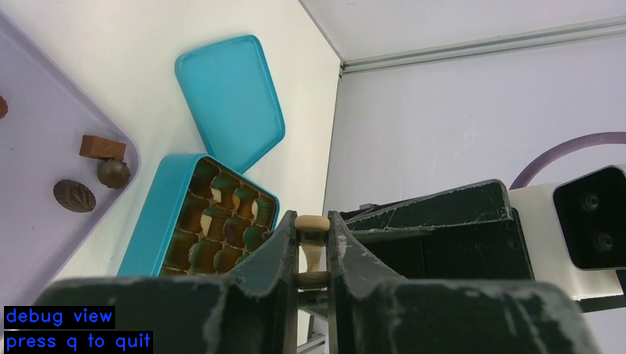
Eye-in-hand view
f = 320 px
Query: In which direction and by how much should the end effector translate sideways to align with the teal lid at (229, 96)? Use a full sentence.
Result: The arm's lateral step to align the jaws with the teal lid at (229, 96) is 0.129 m to the left.
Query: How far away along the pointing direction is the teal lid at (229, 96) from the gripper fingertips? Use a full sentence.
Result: The axial distance from the jaws to the teal lid at (229, 96) is 0.320 m.
